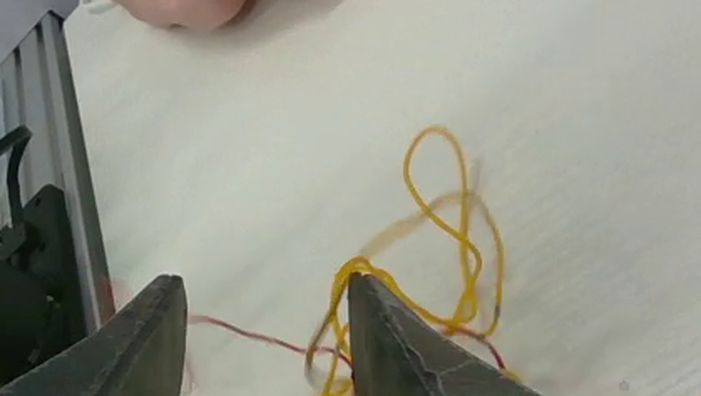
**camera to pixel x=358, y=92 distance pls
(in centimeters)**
~32.8 centimeters

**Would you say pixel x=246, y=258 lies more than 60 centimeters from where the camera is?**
No

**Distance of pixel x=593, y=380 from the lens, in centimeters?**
~22.0 centimeters

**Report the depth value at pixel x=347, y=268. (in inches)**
~11.4 inches

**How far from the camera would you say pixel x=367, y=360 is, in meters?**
~0.116 meters

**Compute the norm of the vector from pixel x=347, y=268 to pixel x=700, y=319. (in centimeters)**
~12.6 centimeters

